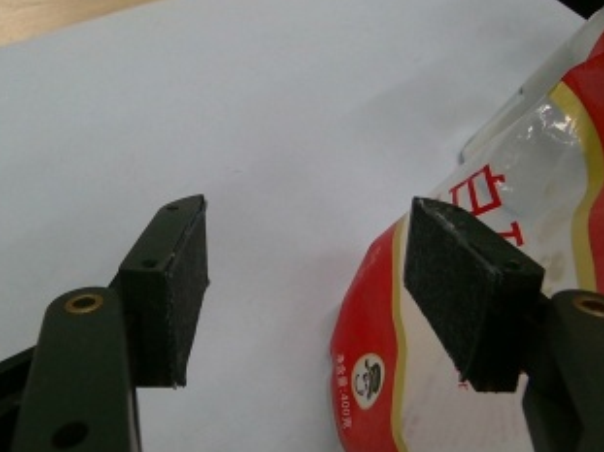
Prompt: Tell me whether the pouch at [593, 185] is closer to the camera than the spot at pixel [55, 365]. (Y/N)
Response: N.

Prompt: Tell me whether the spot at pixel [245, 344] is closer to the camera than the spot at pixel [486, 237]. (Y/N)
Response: N.

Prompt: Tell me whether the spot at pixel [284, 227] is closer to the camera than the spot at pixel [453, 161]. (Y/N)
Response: Y.

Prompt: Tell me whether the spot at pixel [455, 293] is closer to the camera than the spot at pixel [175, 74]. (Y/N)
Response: Y.

